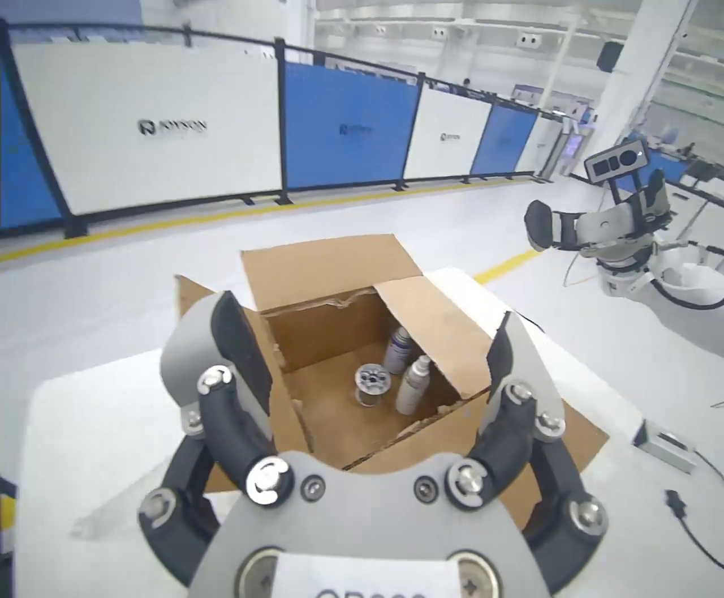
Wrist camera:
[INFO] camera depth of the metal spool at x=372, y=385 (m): 0.44
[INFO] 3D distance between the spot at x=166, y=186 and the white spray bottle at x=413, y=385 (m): 2.23
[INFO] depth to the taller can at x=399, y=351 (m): 0.48
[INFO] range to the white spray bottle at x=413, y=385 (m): 0.41
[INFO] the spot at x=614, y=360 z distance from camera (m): 1.46
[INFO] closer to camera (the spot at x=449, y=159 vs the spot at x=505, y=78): spot at x=449, y=159
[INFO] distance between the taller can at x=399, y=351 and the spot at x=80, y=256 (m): 2.12
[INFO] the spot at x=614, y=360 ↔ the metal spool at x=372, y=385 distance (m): 1.74
